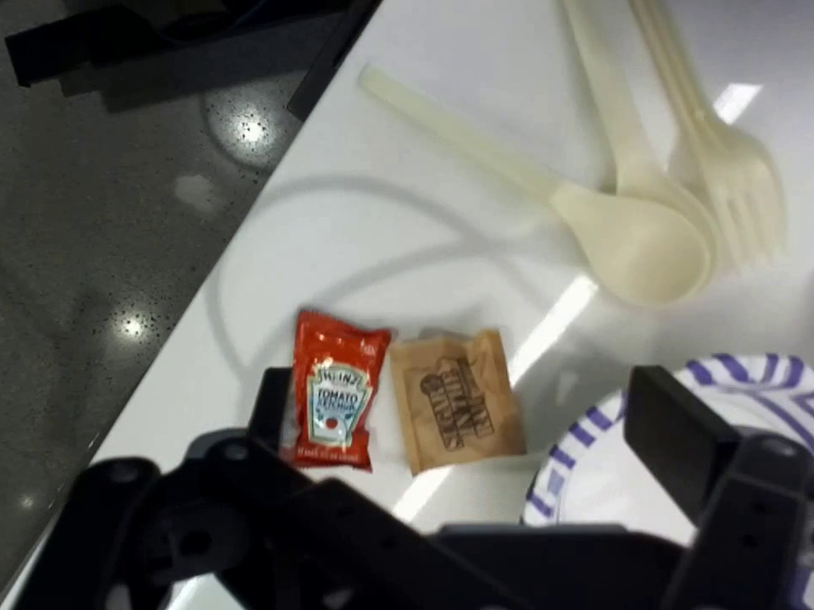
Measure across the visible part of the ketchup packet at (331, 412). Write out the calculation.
True size: about 6.3 cm
Edges: (323, 465), (345, 323)
Size in the image = sqrt((345 - 323)^2 + (465 - 323)^2) = 144 px
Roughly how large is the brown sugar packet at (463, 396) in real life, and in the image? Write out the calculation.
True size: about 4.6 cm
Edges: (399, 409), (509, 388)
Size in the image = sqrt((509 - 399)^2 + (409 - 388)^2) = 112 px
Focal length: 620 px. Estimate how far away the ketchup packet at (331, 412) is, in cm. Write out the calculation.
Distance from the camera = focal length * true size / size in the image = 620 * 6.3 / 144 = 27.1 cm
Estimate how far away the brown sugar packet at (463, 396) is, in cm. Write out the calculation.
Distance from the camera = focal length * true size / size in the image = 620 * 4.6 / 112 = 25.5 cm
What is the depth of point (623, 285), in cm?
24.0
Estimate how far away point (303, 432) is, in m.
0.262
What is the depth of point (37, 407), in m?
1.209
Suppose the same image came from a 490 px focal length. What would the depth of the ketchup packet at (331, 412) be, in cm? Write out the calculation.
Distance from the camera = focal length * true size / size in the image = 490 * 6.3 / 144 = 21.4 cm
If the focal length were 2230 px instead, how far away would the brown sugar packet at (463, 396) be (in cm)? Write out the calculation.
Distance from the camera = focal length * true size / size in the image = 2230 * 4.6 / 112 = 91.6 cm
